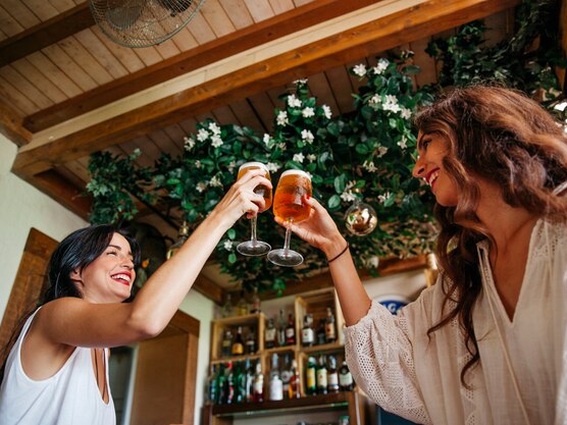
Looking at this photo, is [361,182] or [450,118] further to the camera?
[361,182]

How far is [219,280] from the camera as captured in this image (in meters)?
4.75

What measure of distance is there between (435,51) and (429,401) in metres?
1.76

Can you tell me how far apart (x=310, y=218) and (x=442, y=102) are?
0.50 m

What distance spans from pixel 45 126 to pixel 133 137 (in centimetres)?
69

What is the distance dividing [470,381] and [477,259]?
293 millimetres

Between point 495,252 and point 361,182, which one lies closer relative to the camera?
point 495,252

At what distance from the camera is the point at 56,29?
2287 millimetres

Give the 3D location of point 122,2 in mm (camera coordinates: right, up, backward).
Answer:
(-623, 814, -1784)

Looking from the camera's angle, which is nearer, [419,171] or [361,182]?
[419,171]

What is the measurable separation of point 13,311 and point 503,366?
2747mm

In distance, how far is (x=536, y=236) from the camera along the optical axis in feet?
2.86

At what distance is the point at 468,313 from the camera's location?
3.42 ft

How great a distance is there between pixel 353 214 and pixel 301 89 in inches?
27.5

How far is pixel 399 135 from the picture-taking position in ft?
6.77

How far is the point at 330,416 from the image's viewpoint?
151 inches

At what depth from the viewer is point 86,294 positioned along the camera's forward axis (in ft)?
5.06

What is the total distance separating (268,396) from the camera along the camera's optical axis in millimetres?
3942

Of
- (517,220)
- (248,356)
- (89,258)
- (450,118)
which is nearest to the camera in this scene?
(517,220)

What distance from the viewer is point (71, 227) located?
3309 mm

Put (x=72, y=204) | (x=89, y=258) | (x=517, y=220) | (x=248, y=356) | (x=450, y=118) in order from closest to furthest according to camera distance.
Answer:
(x=517, y=220)
(x=450, y=118)
(x=89, y=258)
(x=72, y=204)
(x=248, y=356)

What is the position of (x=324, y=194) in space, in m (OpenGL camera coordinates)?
(0.21, 0.09, -2.34)

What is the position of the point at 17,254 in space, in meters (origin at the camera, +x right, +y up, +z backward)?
(-1.65, -0.26, -2.86)
